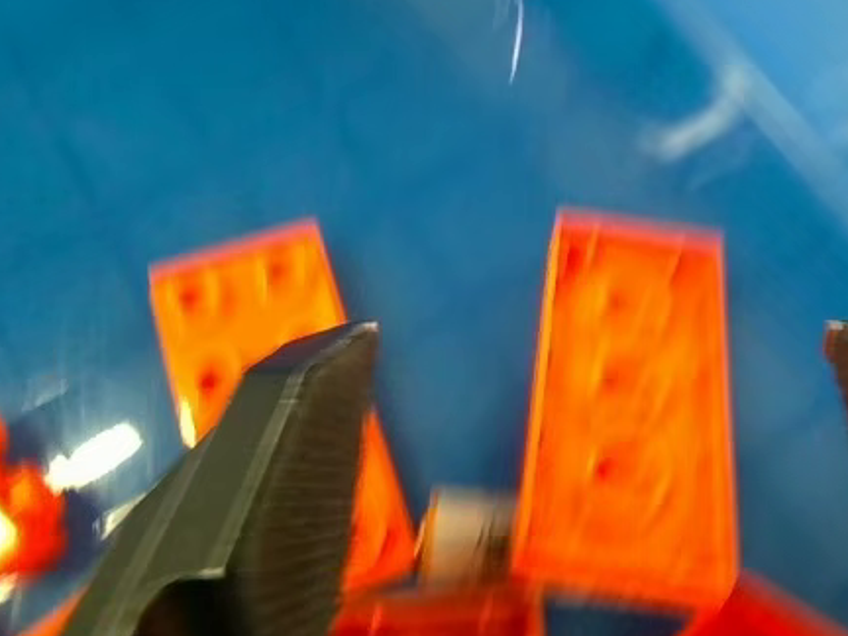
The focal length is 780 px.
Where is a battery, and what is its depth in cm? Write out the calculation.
Position in the image: (462, 536)
Endpoints: (420, 534), (508, 544)
Span in the image = sqrt((508 - 420)^2 + (544 - 534)^2) = 89 px
True span ≈ 1.4 cm
Depth = focal length * true span / span in the image = 780 * 1.4 / 89 = 12.3 cm
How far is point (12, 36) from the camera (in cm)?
16.5
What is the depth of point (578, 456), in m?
0.125
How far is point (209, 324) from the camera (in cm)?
13.4
